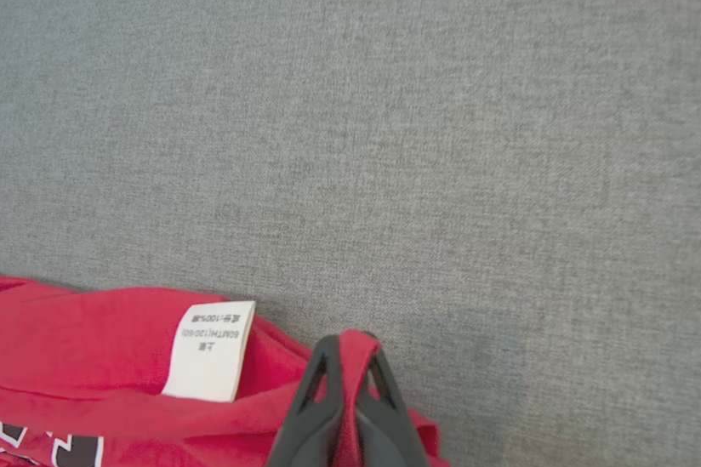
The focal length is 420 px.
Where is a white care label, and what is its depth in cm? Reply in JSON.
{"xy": [210, 350], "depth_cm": 12.1}
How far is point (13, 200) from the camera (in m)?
0.203
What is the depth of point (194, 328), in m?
0.125
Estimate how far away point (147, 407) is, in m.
0.136
